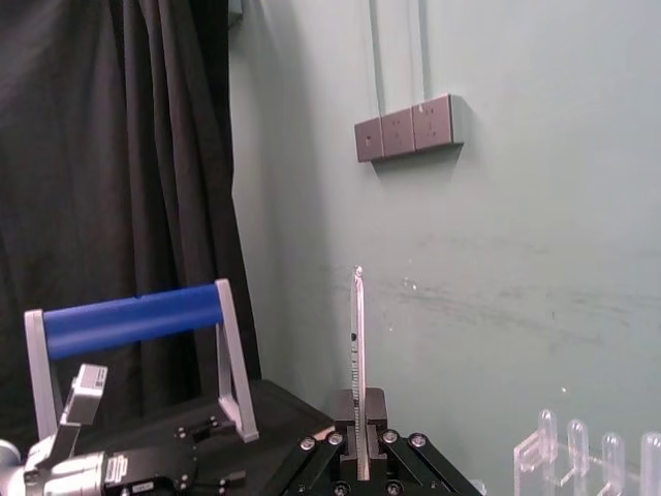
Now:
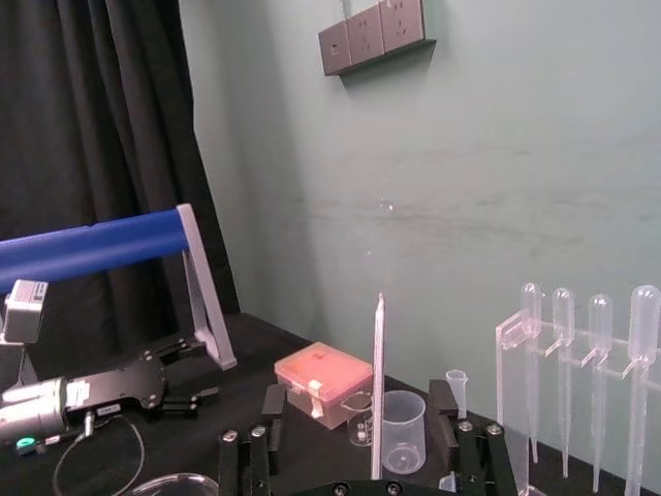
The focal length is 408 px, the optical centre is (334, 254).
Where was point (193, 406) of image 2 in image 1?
[222, 490]
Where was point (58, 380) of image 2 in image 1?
[100, 455]
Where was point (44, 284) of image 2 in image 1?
[104, 369]
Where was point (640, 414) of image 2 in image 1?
out of view
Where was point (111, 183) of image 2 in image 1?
[152, 244]
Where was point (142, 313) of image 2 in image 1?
[166, 370]
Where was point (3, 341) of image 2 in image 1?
[64, 421]
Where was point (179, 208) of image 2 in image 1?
[217, 283]
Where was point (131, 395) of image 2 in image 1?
[165, 474]
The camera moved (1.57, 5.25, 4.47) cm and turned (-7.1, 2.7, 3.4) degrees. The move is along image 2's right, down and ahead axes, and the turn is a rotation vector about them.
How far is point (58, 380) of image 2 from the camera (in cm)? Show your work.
Match in image 1: (100, 455)
Lens distortion: small
Corrected for the turn = (100, 455) rotated by (7.1, -2.7, -3.4) degrees = (98, 413)
Shift in x = 98 - 58 = 40 px
Pixels from centre = 98 - 334 = -236 px
Depth = (focal length * move right - pixels from centre * move ahead) / shift = (408 * 1.57 - (-236) * 4.47) / 40 = (640.56 - (-1054.92)) / 40 = 1695.48 / 40 = 42.4 cm
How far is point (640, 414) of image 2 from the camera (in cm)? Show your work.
Match in image 1: out of view, so can't triangulate
Estimated depth ~ 26.8 cm
